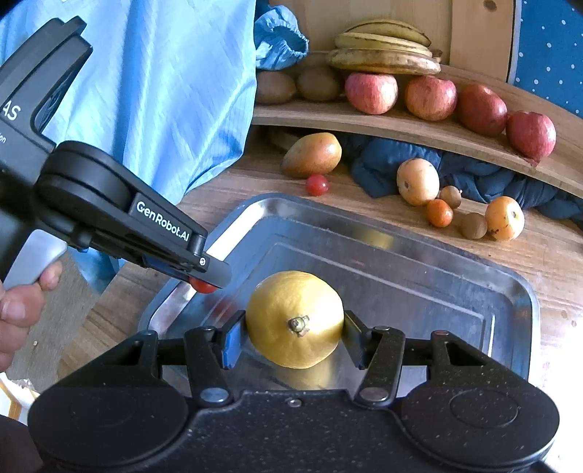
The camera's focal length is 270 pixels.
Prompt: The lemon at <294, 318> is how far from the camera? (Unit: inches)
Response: 4.6 in

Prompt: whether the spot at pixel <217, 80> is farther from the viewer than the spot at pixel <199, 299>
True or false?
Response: true

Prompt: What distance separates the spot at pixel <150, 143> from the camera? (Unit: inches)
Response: 10.0 in

